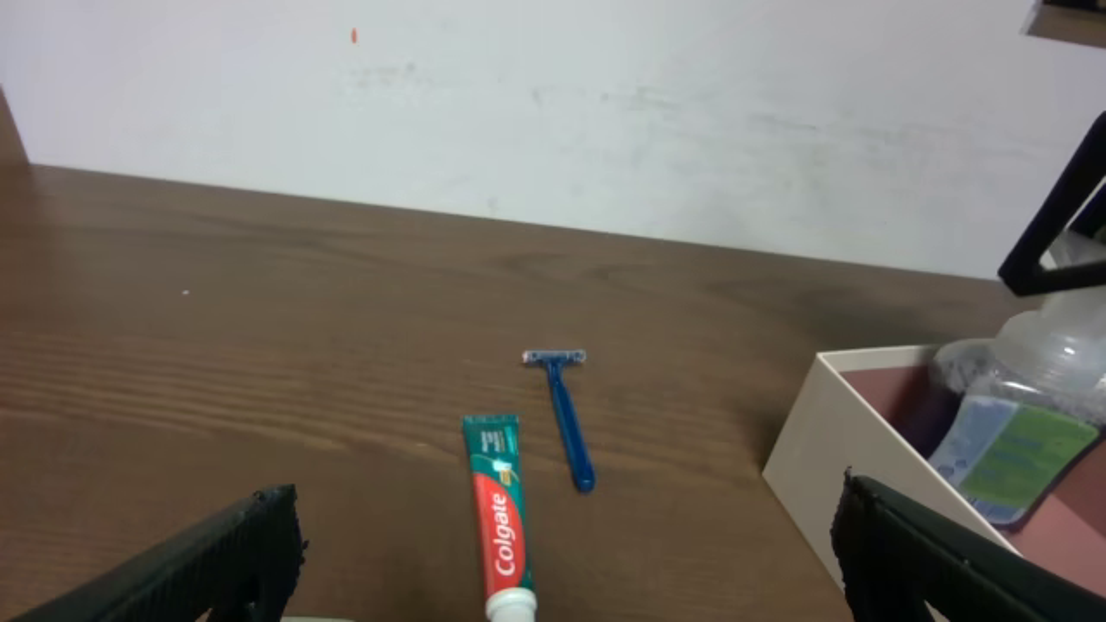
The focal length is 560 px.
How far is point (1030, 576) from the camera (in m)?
0.058
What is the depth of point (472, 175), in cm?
59.3
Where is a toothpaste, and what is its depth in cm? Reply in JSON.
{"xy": [489, 431], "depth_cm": 32.5}
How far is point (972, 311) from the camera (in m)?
0.565
